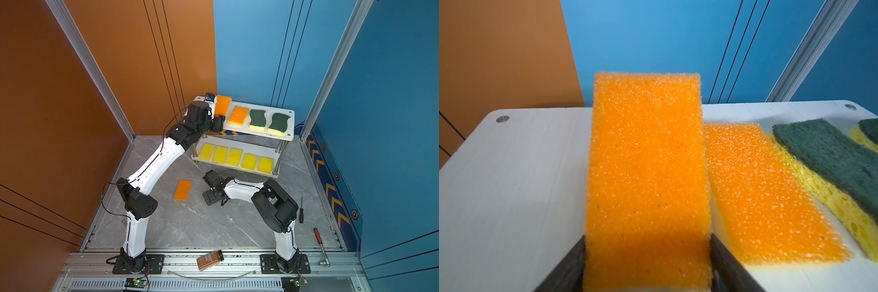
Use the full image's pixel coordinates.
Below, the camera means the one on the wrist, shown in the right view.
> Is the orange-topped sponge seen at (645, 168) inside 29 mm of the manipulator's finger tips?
no
